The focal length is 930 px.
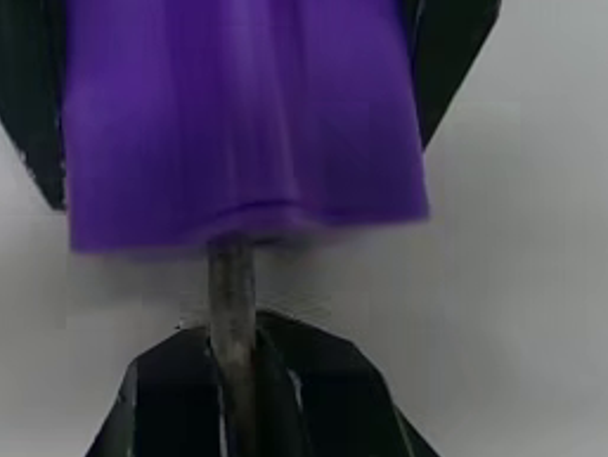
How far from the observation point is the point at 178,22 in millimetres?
83

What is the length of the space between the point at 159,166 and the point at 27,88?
0.045ft

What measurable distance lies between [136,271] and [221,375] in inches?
0.77

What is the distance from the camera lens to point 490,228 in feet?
0.362

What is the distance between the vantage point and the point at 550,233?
112mm

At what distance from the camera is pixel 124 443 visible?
74 mm

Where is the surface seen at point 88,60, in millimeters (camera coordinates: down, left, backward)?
(-15, 19, -82)

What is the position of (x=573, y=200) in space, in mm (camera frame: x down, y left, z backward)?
(-3, -30, -113)

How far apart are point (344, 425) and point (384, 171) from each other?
22 mm

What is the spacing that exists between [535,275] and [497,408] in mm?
16

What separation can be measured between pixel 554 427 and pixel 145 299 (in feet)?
0.158

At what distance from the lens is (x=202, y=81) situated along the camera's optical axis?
81mm

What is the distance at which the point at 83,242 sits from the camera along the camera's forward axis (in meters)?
0.082

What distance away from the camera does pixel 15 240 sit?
0.326 feet

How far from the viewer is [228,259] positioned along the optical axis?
0.097 meters

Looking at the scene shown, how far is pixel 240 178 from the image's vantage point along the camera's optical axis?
78mm

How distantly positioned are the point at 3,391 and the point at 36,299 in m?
0.011

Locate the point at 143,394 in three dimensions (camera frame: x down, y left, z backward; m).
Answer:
(0.014, 0.014, -0.080)
